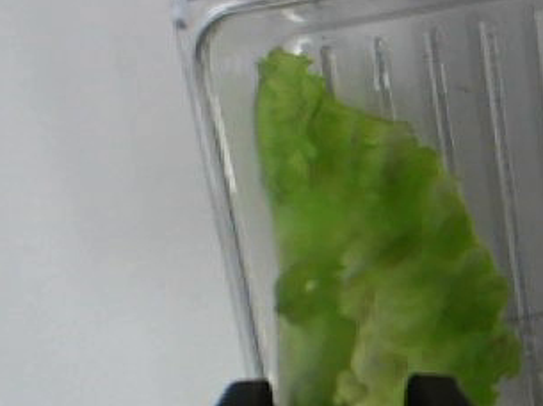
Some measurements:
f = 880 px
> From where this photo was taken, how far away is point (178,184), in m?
0.189 m
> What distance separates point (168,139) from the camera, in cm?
18.7 cm
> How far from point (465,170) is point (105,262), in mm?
80 mm
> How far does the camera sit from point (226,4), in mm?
180 mm
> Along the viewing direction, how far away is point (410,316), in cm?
17.8 cm
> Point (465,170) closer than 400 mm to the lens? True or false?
true
